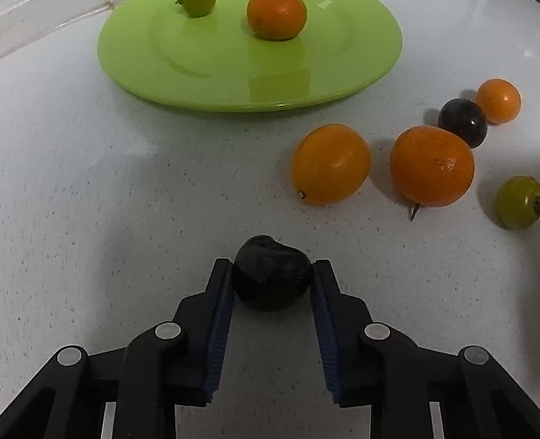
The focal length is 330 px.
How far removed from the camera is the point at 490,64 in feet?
0.72

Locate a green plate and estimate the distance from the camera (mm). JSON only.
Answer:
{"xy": [249, 76], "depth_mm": 180}

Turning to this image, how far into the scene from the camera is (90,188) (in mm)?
148

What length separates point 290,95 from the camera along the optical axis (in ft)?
0.52

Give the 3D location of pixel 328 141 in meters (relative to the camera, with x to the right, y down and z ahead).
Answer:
(0.024, -0.031, 0.130)

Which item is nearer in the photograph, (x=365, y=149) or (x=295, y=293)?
(x=295, y=293)

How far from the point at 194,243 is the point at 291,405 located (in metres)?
0.07

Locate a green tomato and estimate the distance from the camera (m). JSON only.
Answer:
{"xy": [520, 202], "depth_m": 0.126}

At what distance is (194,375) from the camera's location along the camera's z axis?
0.230 ft

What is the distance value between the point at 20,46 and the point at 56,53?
0.07 metres

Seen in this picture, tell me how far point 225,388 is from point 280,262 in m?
0.05

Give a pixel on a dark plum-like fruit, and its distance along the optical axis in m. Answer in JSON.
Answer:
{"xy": [271, 272], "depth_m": 0.108}

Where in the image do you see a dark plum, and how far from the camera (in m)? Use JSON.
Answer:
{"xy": [463, 122], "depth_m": 0.150}

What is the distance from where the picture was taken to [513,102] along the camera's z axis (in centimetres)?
16.1

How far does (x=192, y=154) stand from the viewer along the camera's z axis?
15.9 cm

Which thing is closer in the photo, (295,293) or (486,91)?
(295,293)

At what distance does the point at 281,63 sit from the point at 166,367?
0.18 m

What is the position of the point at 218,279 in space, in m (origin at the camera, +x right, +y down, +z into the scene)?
(-0.016, 0.020, 0.105)

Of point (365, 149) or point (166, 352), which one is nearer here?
point (166, 352)

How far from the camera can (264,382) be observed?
0.363 feet

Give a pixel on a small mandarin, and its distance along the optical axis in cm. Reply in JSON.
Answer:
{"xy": [498, 99], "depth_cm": 16.2}

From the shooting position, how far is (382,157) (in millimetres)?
162
